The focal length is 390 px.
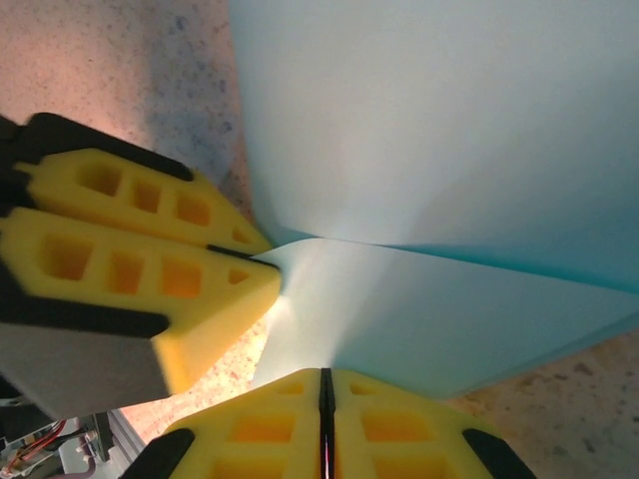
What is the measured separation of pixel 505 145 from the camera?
0.065 m

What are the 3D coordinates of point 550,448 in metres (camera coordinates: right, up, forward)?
(0.043, -0.038, 0.072)

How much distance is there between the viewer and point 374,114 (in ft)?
0.266

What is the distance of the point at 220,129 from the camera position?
0.400 ft

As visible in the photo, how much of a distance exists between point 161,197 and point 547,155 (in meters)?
0.086

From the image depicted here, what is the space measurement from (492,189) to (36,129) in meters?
0.101

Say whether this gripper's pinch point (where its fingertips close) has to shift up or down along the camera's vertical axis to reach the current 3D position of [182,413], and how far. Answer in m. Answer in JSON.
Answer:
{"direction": "down", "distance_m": 0.057}

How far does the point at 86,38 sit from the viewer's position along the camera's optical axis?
18.1 centimetres

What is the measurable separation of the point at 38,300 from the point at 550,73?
9.3 cm

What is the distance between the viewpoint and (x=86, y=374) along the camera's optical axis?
0.084 m

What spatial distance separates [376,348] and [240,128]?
7.3 cm

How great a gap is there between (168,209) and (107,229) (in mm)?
16

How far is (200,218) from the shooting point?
108 millimetres

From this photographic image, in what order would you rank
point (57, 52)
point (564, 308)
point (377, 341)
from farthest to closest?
1. point (57, 52)
2. point (377, 341)
3. point (564, 308)

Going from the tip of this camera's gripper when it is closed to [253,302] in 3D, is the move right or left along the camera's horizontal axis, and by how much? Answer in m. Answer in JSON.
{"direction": "left", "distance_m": 0.019}

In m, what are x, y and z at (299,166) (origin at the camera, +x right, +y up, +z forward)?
(-0.006, 0.020, 0.101)

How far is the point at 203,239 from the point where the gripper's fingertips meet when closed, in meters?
0.047

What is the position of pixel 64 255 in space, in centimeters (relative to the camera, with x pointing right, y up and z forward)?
(-5.5, -0.3, 8.3)

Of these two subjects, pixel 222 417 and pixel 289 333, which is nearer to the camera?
pixel 222 417

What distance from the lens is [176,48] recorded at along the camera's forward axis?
129 millimetres

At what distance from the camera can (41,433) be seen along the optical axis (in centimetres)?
38.3

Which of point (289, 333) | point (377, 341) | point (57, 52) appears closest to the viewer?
point (377, 341)

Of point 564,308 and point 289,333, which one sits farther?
point 289,333

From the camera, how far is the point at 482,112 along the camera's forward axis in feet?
0.217

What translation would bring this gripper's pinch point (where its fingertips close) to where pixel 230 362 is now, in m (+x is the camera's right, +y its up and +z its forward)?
(-0.037, -0.013, 0.061)

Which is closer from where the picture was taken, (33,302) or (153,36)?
(33,302)

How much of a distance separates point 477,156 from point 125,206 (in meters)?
0.078
